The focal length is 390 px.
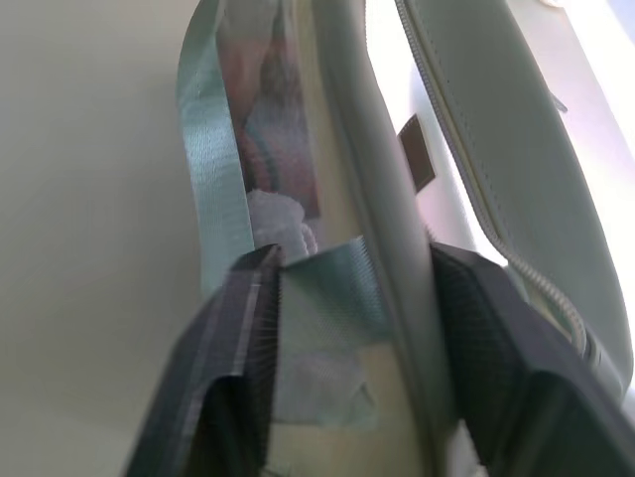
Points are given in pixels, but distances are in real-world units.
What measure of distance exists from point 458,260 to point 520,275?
0.107 ft

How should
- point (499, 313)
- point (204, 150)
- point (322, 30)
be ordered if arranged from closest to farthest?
point (499, 313)
point (322, 30)
point (204, 150)

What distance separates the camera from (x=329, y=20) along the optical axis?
0.086 metres

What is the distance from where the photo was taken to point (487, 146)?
108 mm

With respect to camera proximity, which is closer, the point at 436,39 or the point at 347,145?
the point at 347,145

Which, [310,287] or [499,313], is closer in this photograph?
[499,313]

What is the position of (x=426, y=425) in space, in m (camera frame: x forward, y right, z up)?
(0.070, 0.020, -0.034)

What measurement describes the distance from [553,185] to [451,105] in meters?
0.035

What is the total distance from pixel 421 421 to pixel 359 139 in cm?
5.5

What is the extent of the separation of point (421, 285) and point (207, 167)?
0.108 metres

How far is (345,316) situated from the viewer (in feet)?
0.271

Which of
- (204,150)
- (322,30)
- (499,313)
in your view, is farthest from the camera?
(204,150)

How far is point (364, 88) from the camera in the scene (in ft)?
0.272

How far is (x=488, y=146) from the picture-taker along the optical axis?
0.108 m

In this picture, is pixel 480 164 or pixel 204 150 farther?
pixel 204 150

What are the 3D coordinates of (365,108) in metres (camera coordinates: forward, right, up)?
(0.082, 0.011, 0.027)

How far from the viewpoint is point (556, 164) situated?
107 mm

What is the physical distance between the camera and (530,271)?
0.095 metres

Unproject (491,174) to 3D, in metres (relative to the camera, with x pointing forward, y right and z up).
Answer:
(0.106, 0.049, 0.017)

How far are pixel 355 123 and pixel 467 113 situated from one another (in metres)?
0.045

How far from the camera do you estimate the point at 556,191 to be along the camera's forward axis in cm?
10.6

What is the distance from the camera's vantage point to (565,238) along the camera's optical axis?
0.340 feet

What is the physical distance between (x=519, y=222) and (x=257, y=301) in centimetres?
7.3
